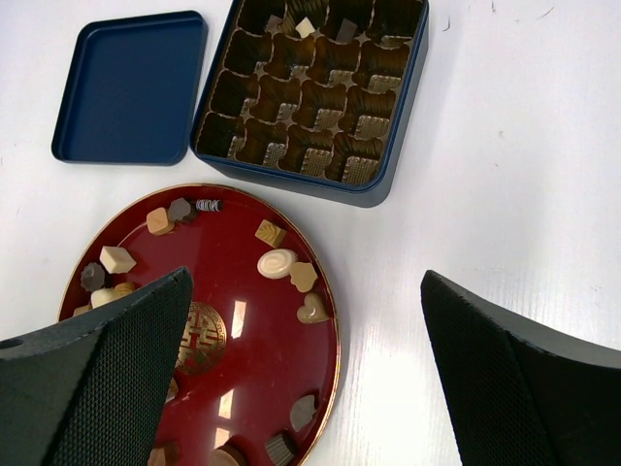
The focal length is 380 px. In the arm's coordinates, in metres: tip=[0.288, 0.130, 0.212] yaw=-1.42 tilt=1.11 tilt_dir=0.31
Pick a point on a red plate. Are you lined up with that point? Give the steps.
Red plate: pixel (278, 359)
Spot straight below the gripper: (374, 299)
Offset right in the image: about -0.087 m
Offset up in the image: about -0.054 m
Image right, in the arm's axes = (cos(yaw), sin(yaw)) = (cos(-1.42), sin(-1.42)) = (0.150, -0.989)
Image up, in the arm's axes = (-sin(yaw), cos(yaw)) = (0.989, 0.150)
Move = offset right * image right + offset up * image up = -0.087 * (0.150, -0.989) + (-0.054) * (0.989, 0.150) = (-0.066, 0.078) m
New position = tip + move = (0.288, 0.130) + (-0.066, 0.078) = (0.222, 0.208) m
Length of the move = sqrt((-0.066)^2 + 0.078^2) = 0.102 m
Lined up (within 0.02 m)? 0.102 >= 0.02, so no
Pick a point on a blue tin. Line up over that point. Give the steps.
Blue tin: pixel (301, 114)
Spot straight below the gripper: (374, 299)
Offset right in the image: about -0.061 m
Offset up in the image: about 0.173 m
Image right, in the arm's axes = (cos(yaw), sin(yaw)) = (cos(-1.42), sin(-1.42)) = (0.150, -0.989)
Image up, in the arm's axes = (-sin(yaw), cos(yaw)) = (0.989, 0.150)
Move = offset right * image right + offset up * image up = -0.061 * (0.150, -0.989) + 0.173 * (0.989, 0.150) = (0.162, 0.086) m
New position = tip + move = (0.288, 0.130) + (0.162, 0.086) = (0.450, 0.216) m
Length of the move = sqrt(0.162^2 + 0.086^2) = 0.183 m
Lined up before moving (within 0.02 m)? 0.183 >= 0.02, so no
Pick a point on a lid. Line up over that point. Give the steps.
Lid: pixel (126, 112)
Spot straight below the gripper: (374, 299)
Offset right in the image: about -0.288 m
Offset up in the image: about 0.222 m
Image right, in the arm's axes = (cos(yaw), sin(yaw)) = (cos(-1.42), sin(-1.42)) = (0.150, -0.989)
Image up, in the arm's axes = (-sin(yaw), cos(yaw)) = (0.989, 0.150)
Move = offset right * image right + offset up * image up = -0.288 * (0.150, -0.989) + 0.222 * (0.989, 0.150) = (0.176, 0.318) m
New position = tip + move = (0.288, 0.130) + (0.176, 0.318) = (0.464, 0.448) m
Length of the move = sqrt(0.176^2 + 0.318^2) = 0.363 m
Lined up before moving (within 0.02 m)? 0.363 >= 0.02, so no
